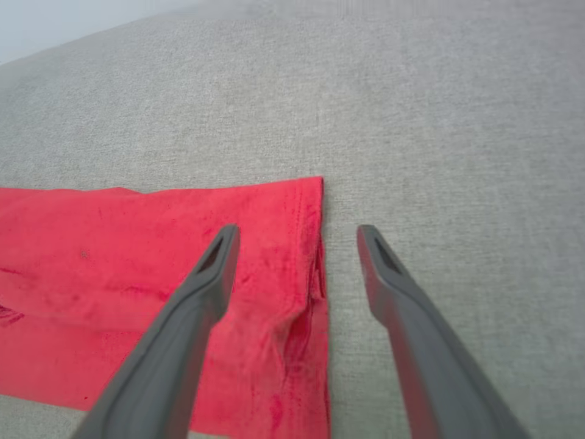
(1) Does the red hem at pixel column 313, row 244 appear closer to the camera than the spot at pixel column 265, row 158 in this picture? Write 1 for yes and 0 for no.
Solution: 1
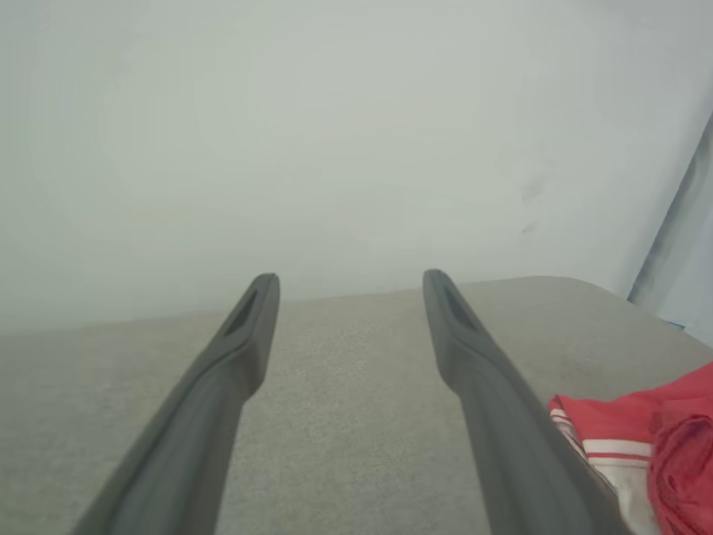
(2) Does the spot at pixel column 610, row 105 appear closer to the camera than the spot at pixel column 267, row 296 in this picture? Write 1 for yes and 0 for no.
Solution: 0
